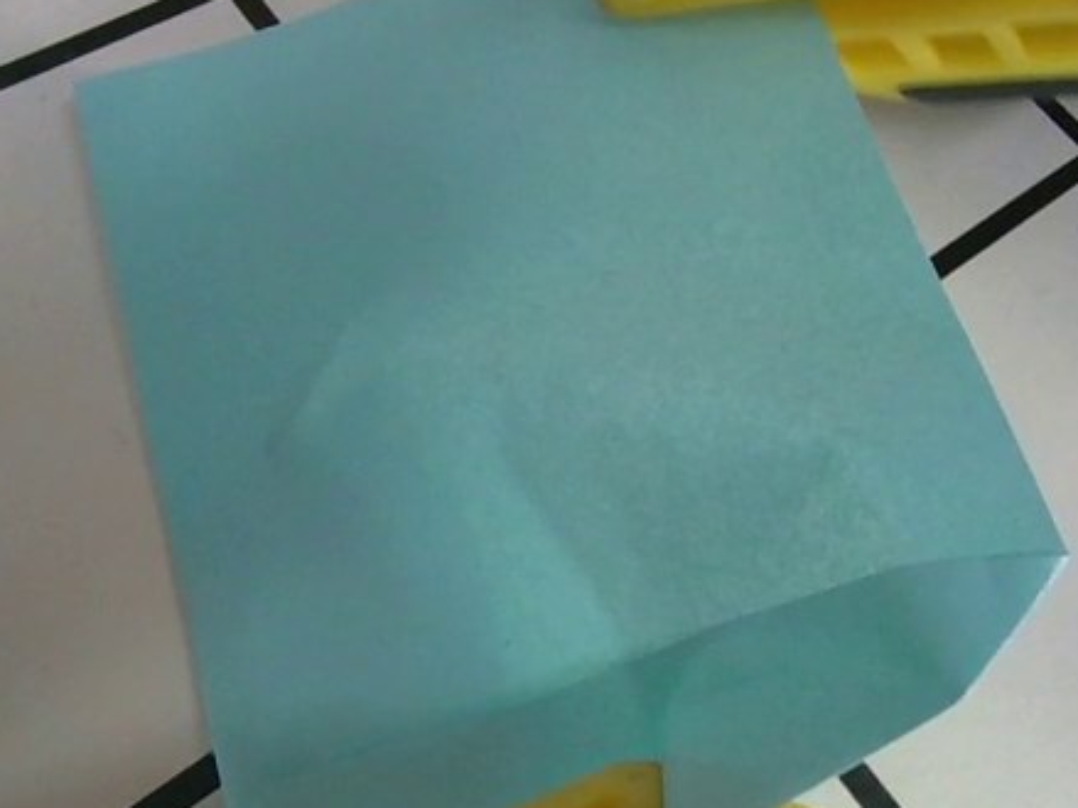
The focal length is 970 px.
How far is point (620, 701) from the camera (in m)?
0.13
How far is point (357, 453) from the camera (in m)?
0.14
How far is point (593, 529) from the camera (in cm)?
13.7
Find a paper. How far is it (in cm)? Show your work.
Location: (580, 440)
Endpoints: (157, 486), (955, 317)
Span in the image = √((955 − 157)² + (486 − 317)²) = 816 px
Physical span ≈ 11.4 cm
Distance from the camera = focal length × physical span / span in the image = 970 × 11.4 / 816 = 13.6 cm
